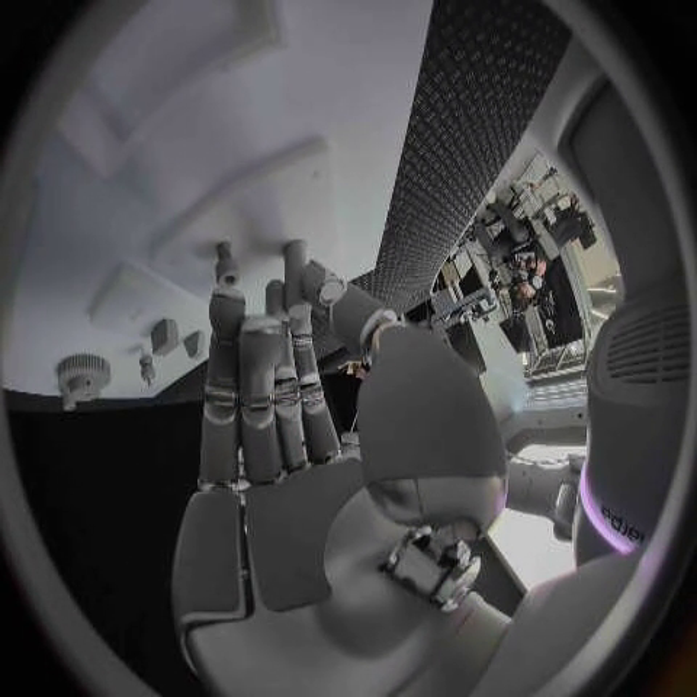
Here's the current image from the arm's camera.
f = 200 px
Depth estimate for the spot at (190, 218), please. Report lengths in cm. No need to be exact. Roughly 7 cm
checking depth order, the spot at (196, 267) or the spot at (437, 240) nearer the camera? The spot at (196, 267)
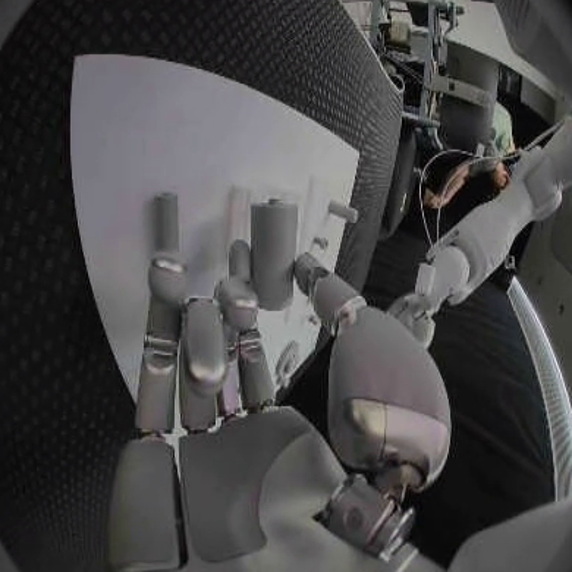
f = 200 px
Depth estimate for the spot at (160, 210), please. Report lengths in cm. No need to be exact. Roughly 10 cm
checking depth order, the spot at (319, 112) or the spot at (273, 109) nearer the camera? The spot at (273, 109)
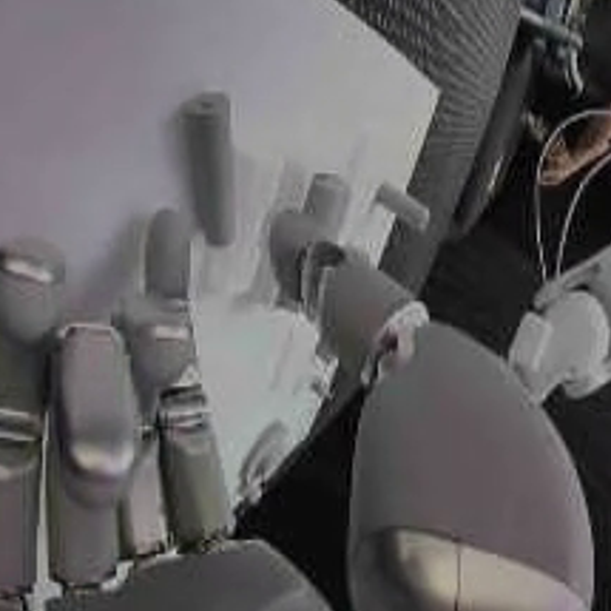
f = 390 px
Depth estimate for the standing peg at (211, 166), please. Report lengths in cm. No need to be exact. Roughly 13 cm
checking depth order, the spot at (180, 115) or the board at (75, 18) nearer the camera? The board at (75, 18)
